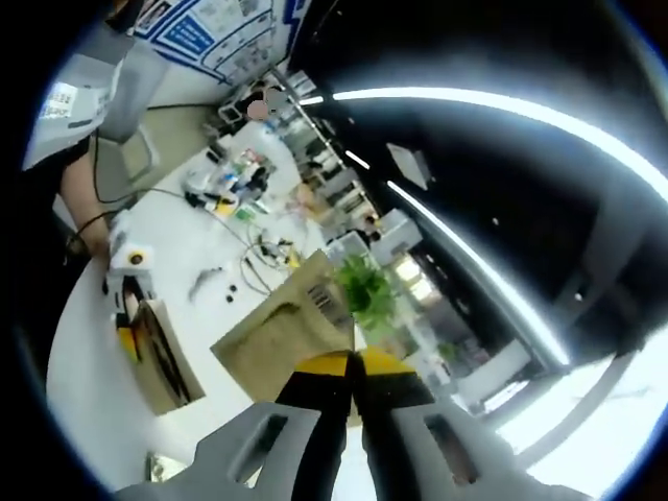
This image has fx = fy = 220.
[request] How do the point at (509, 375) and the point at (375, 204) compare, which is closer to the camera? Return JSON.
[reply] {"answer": "point at (509, 375)"}
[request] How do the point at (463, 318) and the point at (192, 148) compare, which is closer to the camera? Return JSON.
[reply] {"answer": "point at (192, 148)"}
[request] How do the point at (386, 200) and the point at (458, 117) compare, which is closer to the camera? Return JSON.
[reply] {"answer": "point at (458, 117)"}
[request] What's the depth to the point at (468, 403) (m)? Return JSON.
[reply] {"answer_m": 3.83}
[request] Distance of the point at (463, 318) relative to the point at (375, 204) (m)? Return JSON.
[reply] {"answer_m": 3.90}
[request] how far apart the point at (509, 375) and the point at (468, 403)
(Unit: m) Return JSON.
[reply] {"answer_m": 1.27}
